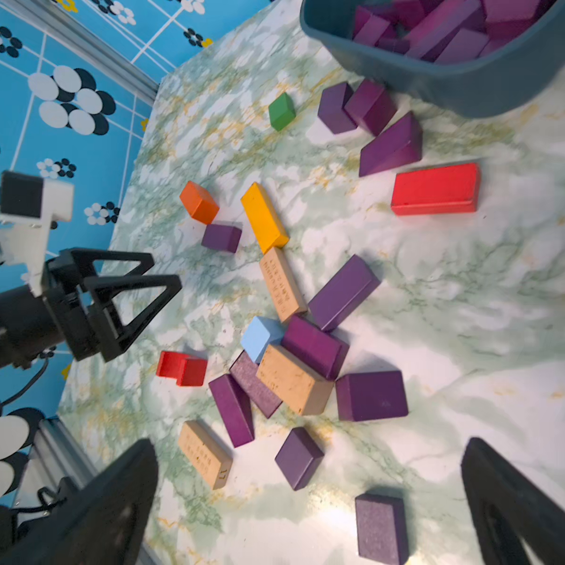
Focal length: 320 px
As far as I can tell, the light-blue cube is 10.9 inches from the camera.
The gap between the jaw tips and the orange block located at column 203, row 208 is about 14.2 inches.
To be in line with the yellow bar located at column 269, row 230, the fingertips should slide 1.4 inches to the left.
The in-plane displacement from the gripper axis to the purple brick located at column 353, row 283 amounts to 1.6 inches to the right and 1.2 inches down.
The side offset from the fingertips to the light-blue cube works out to 1.3 inches to the left.
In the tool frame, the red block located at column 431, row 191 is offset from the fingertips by 3.7 inches to the right, 1.4 inches up and 6.8 inches forward.
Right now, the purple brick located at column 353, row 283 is 6.7 inches from the gripper tips.
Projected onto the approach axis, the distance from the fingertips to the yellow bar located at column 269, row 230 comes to 9.9 inches.
